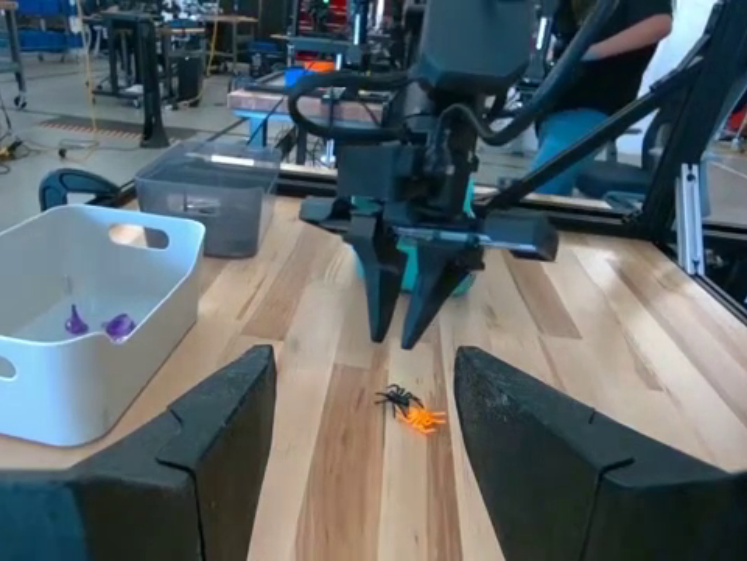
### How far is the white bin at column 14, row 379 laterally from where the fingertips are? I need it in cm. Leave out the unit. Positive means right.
-18.3

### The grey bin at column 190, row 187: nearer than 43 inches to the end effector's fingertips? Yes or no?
yes

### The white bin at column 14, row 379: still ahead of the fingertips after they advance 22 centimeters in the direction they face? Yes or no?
no

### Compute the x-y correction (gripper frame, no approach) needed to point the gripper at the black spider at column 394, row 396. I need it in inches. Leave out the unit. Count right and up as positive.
[1.6, -5.9]

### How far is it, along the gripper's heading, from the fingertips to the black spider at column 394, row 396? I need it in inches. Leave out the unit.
8.9

